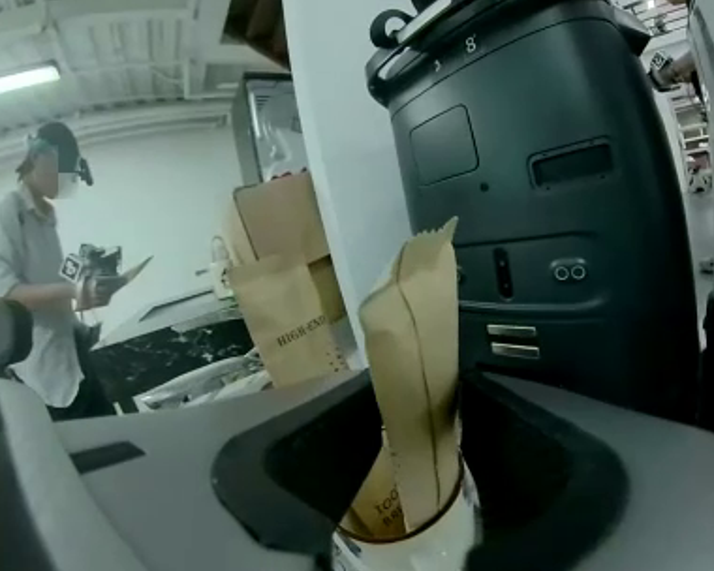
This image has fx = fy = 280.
Any idea how far the spot at column 577, row 254 is from the toothbrush at column 416, row 363? A rough figure will do. Reply in plain English.
The spot at column 577, row 254 and the toothbrush at column 416, row 363 are 38 centimeters apart.
What's the depth of the toothbrush at column 416, row 363 in this frame? A rough figure will do. Reply in plain English.
The toothbrush at column 416, row 363 lies at roughly 9 centimeters from the camera.
I'm wondering how far the spot at column 341, row 239 is from the spot at column 395, row 374. A rough figure will do. Reply in plain English.
The estimated distance from the spot at column 341, row 239 to the spot at column 395, row 374 is 66 centimeters.
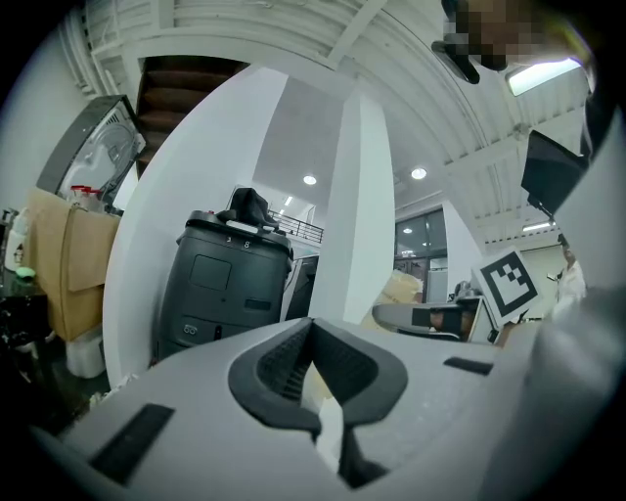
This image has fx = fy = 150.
Any idea how far the spot at column 215, row 183 is from the spot at column 348, row 305? A rough figure will do. Reply in plain English.
The spot at column 215, row 183 and the spot at column 348, row 305 are 126 centimeters apart.
What's the depth of the spot at column 398, row 237 in this frame? A rough figure will do. Reply in plain English.
The spot at column 398, row 237 lies at roughly 641 centimeters from the camera.
I'm wondering how far the spot at column 398, row 237 is from the spot at column 393, row 145. A rough figure will do. Reply in plain English.
The estimated distance from the spot at column 398, row 237 to the spot at column 393, row 145 is 422 centimeters.
